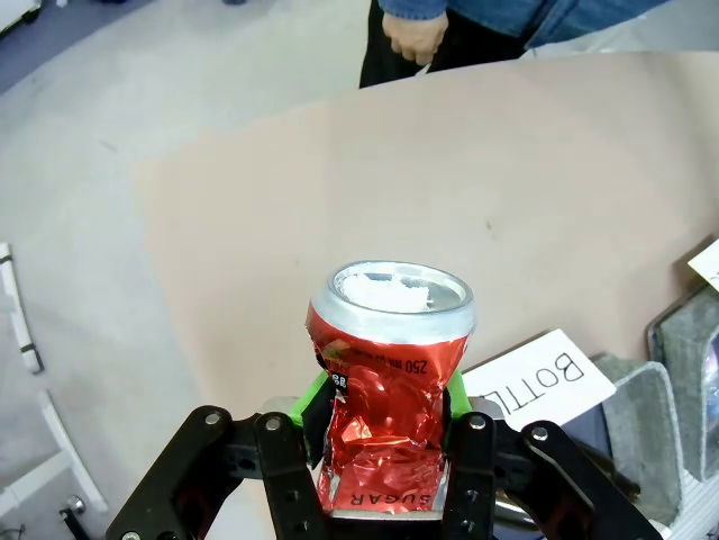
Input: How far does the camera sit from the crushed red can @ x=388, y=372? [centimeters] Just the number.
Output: 11.1
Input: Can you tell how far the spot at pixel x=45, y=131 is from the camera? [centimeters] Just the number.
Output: 114.8
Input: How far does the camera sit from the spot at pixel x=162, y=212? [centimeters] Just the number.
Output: 35.8
